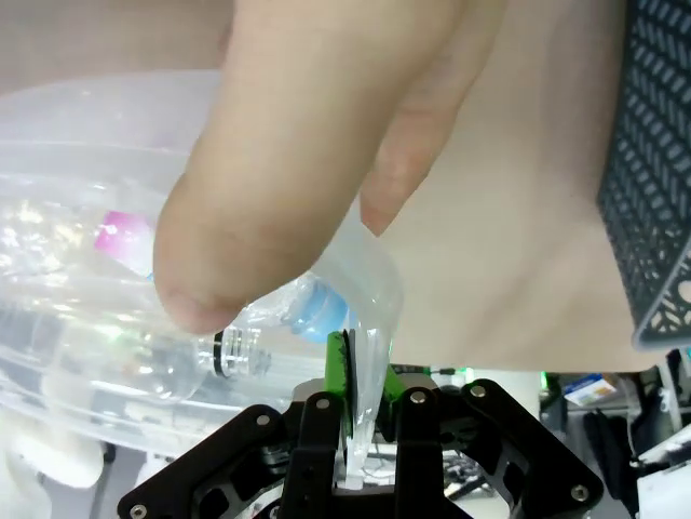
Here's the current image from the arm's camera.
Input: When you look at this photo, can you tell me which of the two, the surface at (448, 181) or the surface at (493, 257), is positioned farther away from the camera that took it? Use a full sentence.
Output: For the surface at (448, 181) versus the surface at (493, 257), the deeper object is the surface at (493, 257).
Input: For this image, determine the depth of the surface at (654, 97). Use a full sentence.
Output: In this image, the depth of the surface at (654, 97) is roughly 16.0 cm.
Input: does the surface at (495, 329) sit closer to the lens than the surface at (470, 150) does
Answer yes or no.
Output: No
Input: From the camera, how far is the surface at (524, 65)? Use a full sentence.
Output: Measured from the camera, the surface at (524, 65) is 20.6 cm away.
